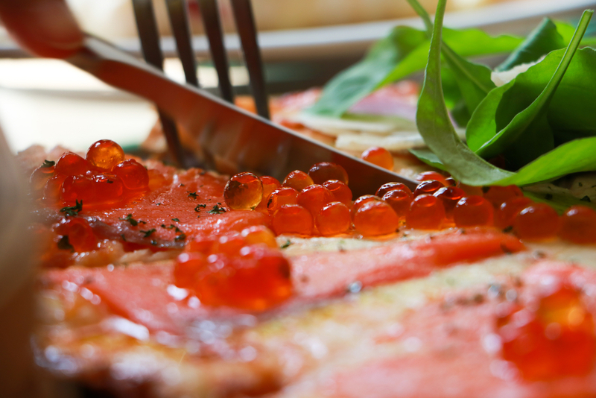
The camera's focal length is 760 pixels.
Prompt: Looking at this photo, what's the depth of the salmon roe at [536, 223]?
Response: 9.6 centimetres

